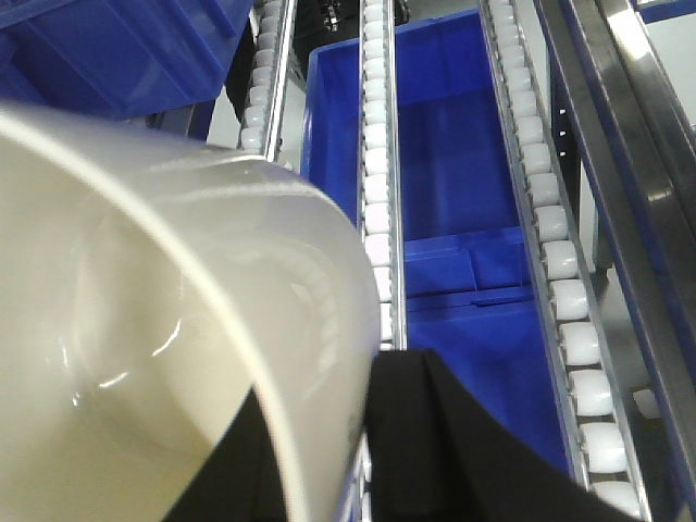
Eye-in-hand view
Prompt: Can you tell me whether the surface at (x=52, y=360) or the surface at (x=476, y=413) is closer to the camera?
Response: surface at (x=476, y=413)

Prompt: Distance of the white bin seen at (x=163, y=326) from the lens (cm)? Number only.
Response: 16.8

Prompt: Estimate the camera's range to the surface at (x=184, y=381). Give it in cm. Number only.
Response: 16.5

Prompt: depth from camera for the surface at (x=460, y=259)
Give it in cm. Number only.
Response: 74.0

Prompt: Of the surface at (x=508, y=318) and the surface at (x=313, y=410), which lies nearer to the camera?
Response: surface at (x=313, y=410)

